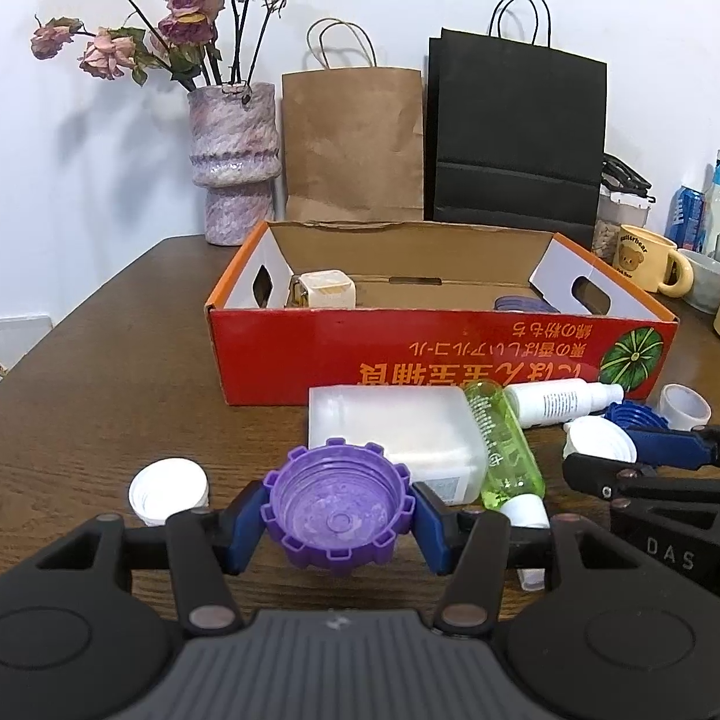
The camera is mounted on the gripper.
What is the depth value of the red box?
1. 13.6 cm 2. 25.3 cm
2. 25.3 cm
Compared to 10 cm, is the purple cap wider?
1. No 2. Yes
1. No
What is the depth value of the worktop?
1. 56.9 cm 2. 114.2 cm 3. 28.4 cm
3. 28.4 cm
